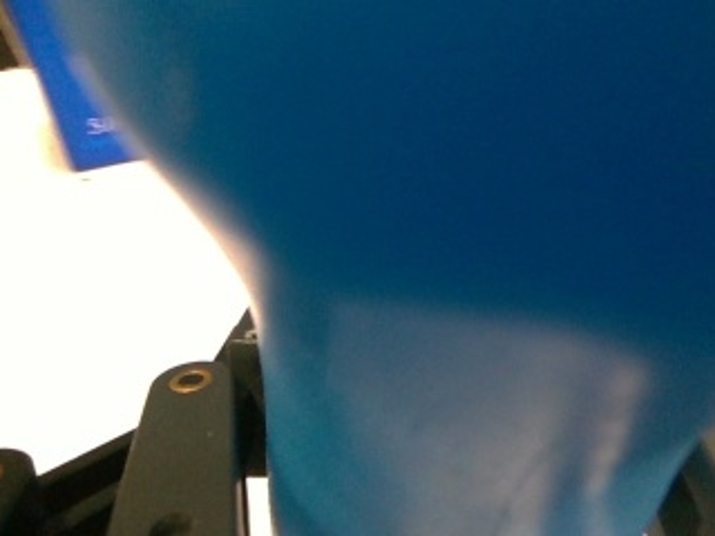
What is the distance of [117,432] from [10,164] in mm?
248

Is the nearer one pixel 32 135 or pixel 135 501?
pixel 135 501

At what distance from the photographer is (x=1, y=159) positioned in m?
0.344

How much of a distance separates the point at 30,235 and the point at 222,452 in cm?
27.8

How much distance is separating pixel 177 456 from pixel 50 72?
0.320m

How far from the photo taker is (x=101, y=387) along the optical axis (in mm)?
207

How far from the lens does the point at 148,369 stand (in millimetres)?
215

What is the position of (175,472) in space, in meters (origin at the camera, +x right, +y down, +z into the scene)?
(-0.023, 0.025, 0.061)

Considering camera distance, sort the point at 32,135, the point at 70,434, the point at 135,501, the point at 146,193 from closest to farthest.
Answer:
the point at 135,501 < the point at 70,434 < the point at 146,193 < the point at 32,135

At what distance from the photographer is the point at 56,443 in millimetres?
187

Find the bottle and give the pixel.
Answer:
(485, 224)

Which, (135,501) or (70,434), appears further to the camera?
(70,434)

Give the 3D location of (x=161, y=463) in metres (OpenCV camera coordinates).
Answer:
(-0.025, 0.025, 0.062)

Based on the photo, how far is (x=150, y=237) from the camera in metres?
0.286

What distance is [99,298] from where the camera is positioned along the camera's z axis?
24.7cm

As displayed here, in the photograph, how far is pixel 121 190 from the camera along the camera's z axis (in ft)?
1.057

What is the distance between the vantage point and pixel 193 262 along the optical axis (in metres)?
0.270

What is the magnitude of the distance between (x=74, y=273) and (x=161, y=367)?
87 millimetres
